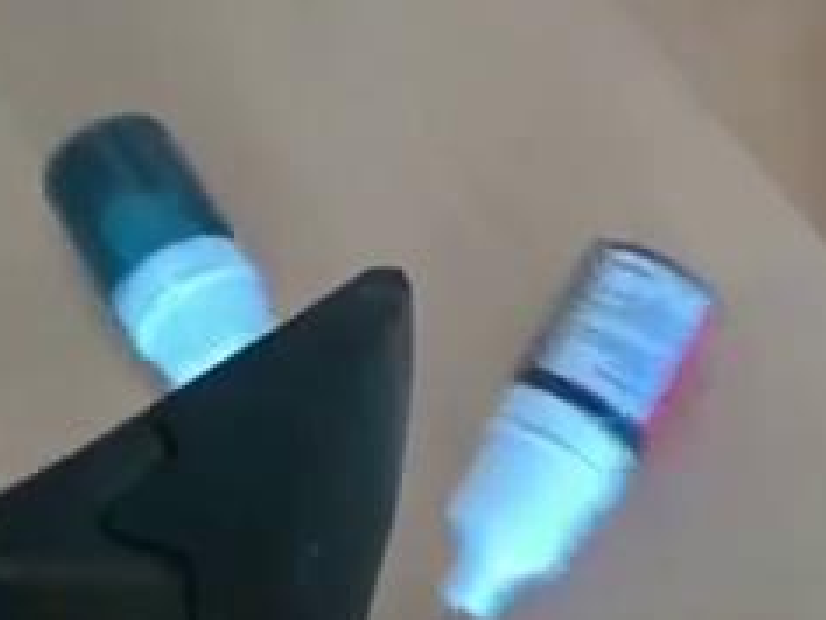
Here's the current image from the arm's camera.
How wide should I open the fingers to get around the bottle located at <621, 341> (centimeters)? approx. 1.7 cm
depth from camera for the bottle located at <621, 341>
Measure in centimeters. approx. 14.1 cm
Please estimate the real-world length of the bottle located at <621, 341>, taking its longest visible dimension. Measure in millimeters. approx. 49 mm
